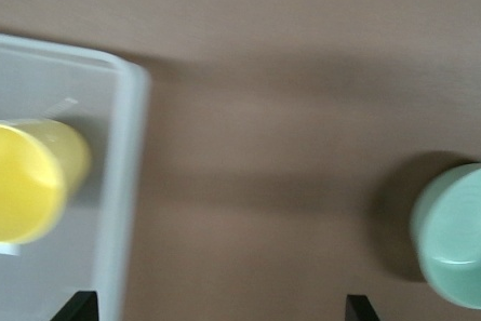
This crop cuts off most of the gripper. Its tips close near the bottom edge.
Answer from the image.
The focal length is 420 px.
### Left or right: which way must the jaws travel to line up with the yellow cup?
Left

### In the wrist cam, what up/down offset separates the end effector's pointing axis from the yellow cup?
1.4 in up

### The yellow cup — depth?
11.7 in

